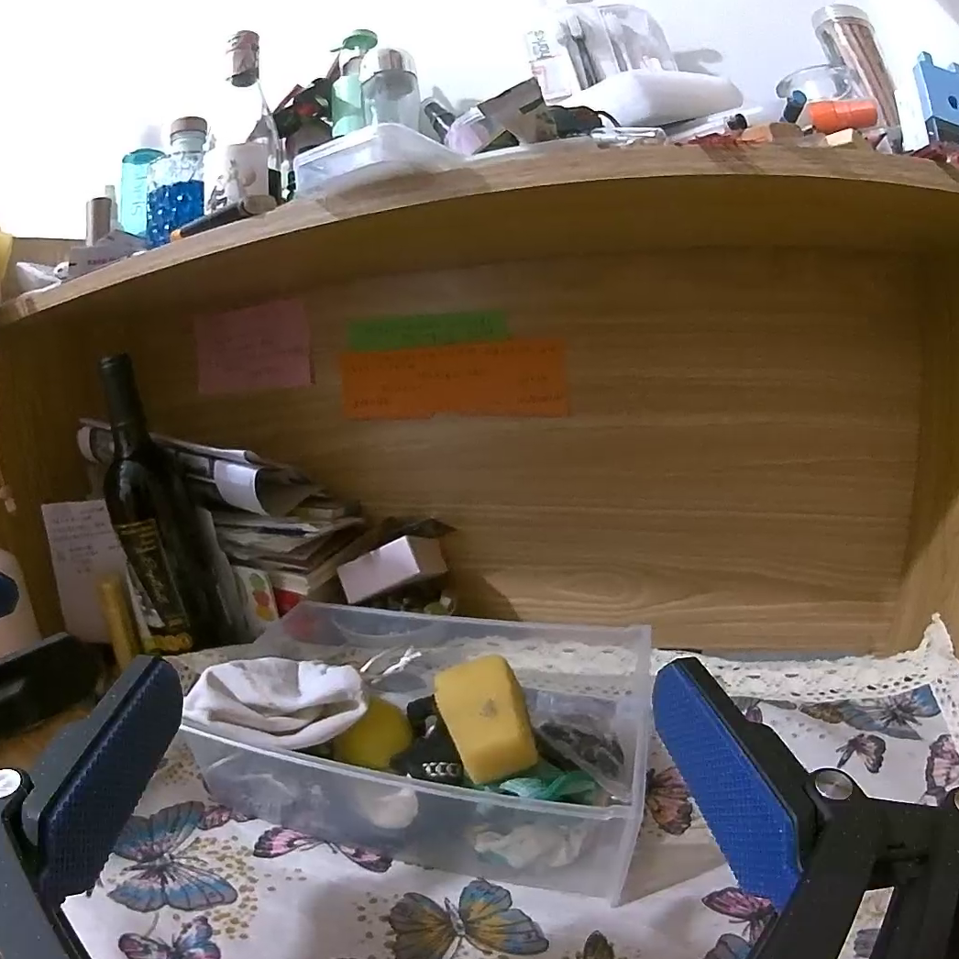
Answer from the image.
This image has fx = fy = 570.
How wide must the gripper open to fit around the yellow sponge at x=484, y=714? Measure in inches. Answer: About 1.6 in across.
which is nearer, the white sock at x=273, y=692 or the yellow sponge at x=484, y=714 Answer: It's the yellow sponge.
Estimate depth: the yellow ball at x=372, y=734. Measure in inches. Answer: It's 12.4 in away.
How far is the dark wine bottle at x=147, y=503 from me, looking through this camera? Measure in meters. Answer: Roughly 0.408 m.
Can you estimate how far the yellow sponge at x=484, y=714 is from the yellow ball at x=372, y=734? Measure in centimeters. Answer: approx 9.4 cm
